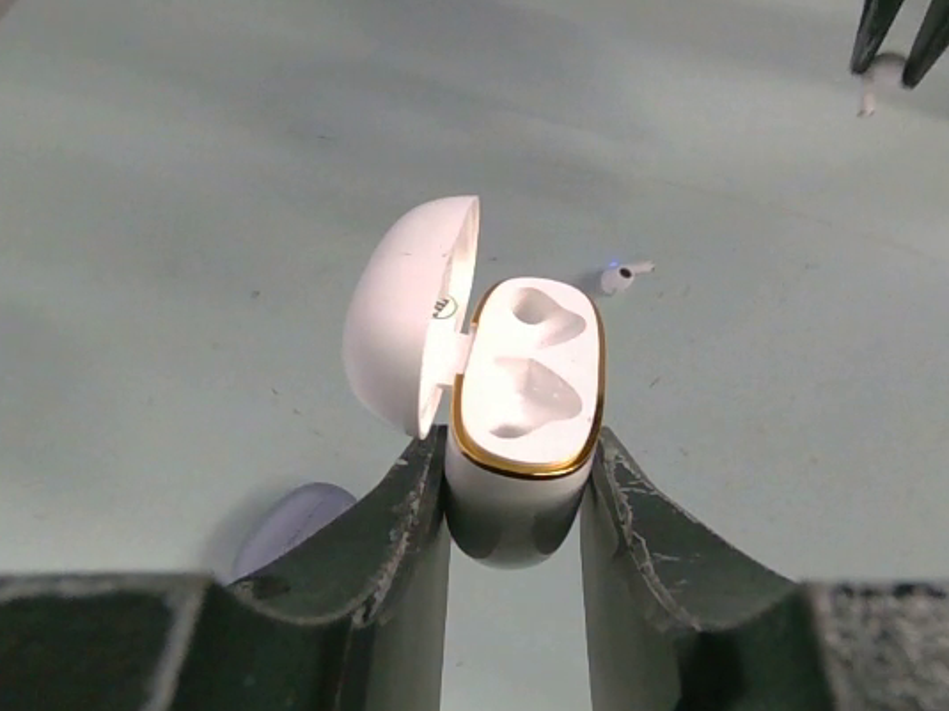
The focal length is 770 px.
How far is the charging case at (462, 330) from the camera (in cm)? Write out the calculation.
Physical span ≈ 5.0 cm
Edges: (392, 227), (578, 501)
Span in pixels = sqrt((578 - 392)^2 + (501 - 227)^2) = 331 px
Depth = focal length * physical span / span in pixels = 770 * 5.0 / 331 = 11.6 cm
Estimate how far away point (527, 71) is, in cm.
46.3
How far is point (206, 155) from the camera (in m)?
0.439
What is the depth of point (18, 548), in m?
0.349
